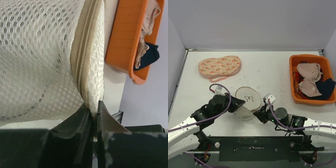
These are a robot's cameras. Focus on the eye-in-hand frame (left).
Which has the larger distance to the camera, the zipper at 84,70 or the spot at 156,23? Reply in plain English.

The spot at 156,23 is deeper.

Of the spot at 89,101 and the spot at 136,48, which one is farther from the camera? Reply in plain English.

The spot at 136,48, by depth.

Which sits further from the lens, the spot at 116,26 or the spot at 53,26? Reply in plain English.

The farther one is the spot at 116,26.

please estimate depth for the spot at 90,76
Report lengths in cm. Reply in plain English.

12 centimeters or so.

